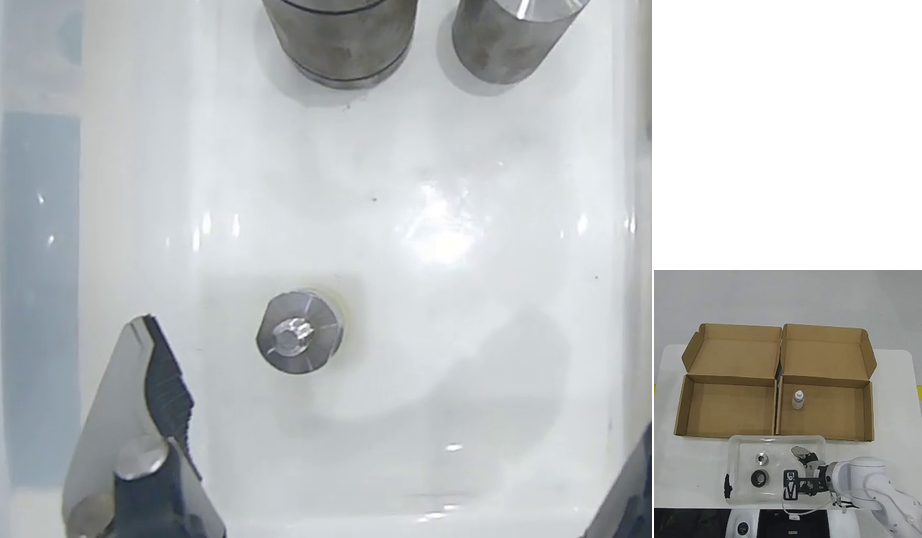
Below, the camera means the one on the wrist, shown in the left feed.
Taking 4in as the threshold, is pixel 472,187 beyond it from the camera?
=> Yes.
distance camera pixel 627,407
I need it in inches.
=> 7.2
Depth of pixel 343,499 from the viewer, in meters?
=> 0.197
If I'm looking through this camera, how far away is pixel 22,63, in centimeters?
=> 11.6
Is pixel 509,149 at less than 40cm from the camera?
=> Yes.
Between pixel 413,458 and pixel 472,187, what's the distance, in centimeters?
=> 10.8
